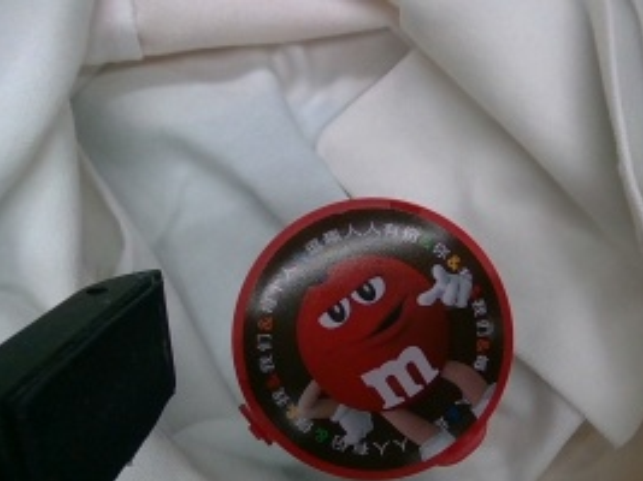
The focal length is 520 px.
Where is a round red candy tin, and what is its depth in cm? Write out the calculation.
Location: (374, 347)
Edge pixels: (234, 340), (511, 340)
Size in the image = 511 - 234 = 277 px
True size ≈ 6.3 cm
Distance from the camera = focal length × true size / size in the image = 520 × 6.3 / 277 = 11.8 cm
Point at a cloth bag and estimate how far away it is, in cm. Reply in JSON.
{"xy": [119, 133], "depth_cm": 18.7}
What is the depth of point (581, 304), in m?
0.183
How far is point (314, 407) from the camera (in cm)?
11.5
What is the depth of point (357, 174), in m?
0.197
